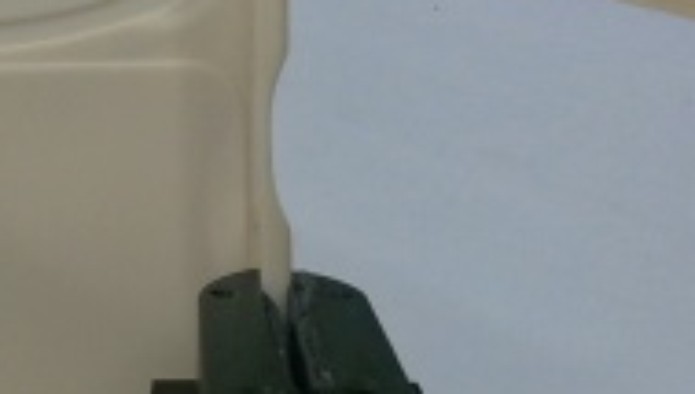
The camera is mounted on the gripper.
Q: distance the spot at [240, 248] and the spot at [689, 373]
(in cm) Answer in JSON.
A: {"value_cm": 15.9}
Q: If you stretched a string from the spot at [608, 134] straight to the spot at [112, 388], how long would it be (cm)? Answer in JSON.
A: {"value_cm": 23.8}
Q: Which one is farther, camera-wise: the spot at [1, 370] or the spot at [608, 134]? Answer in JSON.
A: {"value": "spot at [608, 134]"}
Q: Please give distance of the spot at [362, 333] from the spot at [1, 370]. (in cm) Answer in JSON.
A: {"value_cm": 7.1}
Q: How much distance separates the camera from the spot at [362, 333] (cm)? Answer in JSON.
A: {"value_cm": 9.1}
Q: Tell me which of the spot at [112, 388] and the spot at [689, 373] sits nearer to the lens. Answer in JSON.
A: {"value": "spot at [112, 388]"}
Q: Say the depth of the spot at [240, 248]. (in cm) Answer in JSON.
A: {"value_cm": 13.2}
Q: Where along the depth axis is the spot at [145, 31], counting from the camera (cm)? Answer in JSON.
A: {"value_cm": 12.8}
